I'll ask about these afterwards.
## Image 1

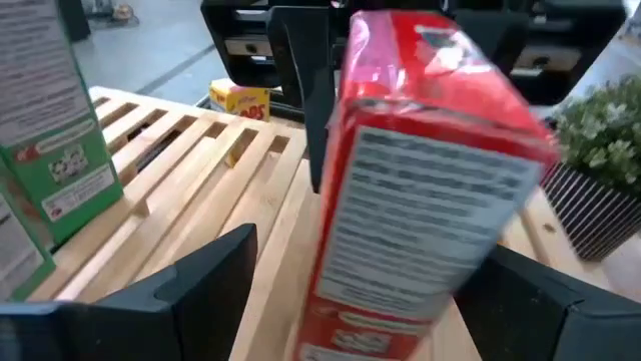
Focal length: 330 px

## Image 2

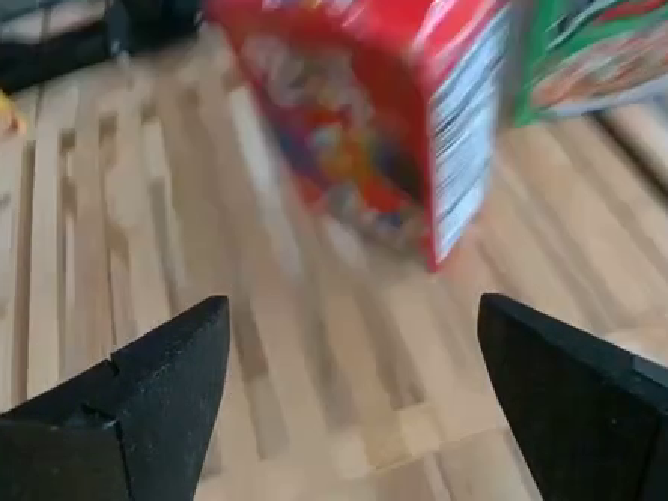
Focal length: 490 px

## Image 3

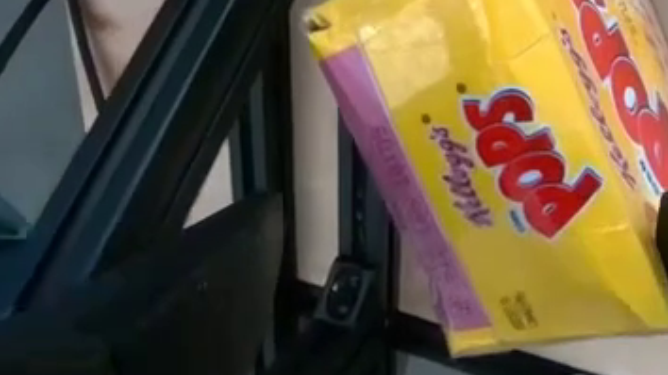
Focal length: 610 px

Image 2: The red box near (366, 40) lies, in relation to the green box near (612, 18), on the left side of it in the image.
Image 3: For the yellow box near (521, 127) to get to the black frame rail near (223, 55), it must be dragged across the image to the left.
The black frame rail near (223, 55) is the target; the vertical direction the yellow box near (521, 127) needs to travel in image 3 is up.
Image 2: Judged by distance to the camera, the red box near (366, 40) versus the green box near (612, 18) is closer.
